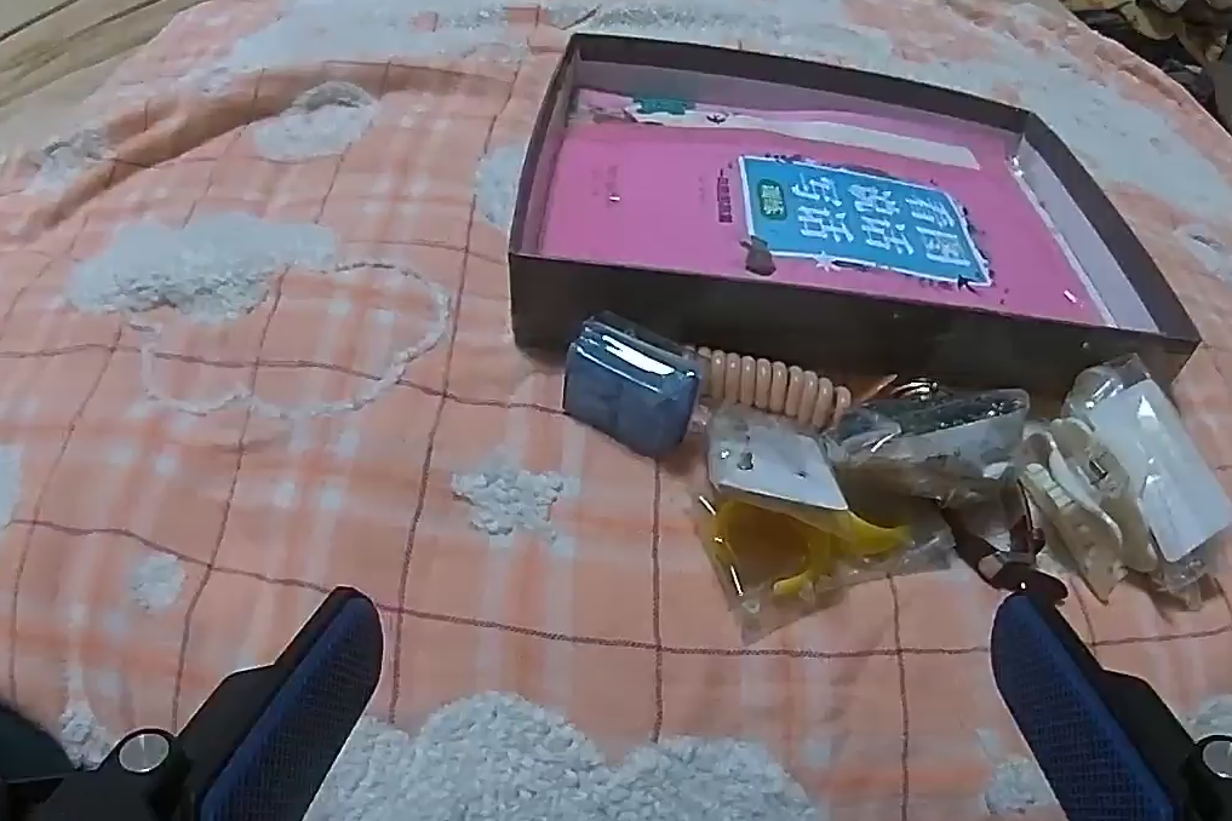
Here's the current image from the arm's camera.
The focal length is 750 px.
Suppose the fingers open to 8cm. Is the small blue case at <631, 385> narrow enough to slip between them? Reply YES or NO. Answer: YES
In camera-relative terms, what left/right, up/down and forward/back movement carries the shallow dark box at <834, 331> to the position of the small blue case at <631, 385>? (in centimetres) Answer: 7.2cm left; 2.0cm down; 3.4cm back
